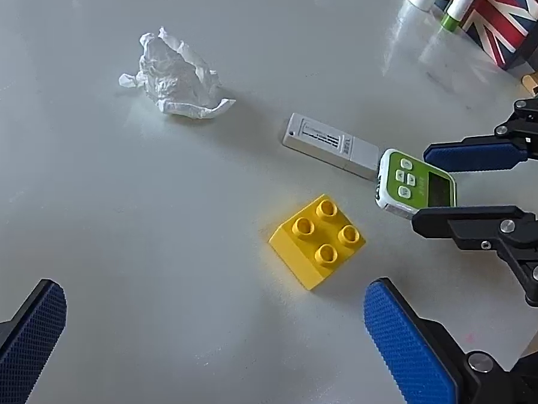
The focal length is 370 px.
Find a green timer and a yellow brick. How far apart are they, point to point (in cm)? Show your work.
Green timer: at (409, 184), depth ≈ 16.6 cm
Yellow brick: at (316, 241), depth ≈ 15.8 cm
Difference across the image ≈ 5.8 cm
Depth difference = 16.6 - 15.8 = 0.8 cm
Distance = √(difference across the image² + depth difference²) = √(5.8² + 0.8²) = 5.9 cm
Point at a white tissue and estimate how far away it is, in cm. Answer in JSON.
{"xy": [176, 75], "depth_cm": 18.7}
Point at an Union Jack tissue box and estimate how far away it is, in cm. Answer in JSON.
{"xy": [509, 18], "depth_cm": 27.5}
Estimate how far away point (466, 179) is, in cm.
21.7
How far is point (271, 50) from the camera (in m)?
0.249
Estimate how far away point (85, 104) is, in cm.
20.3
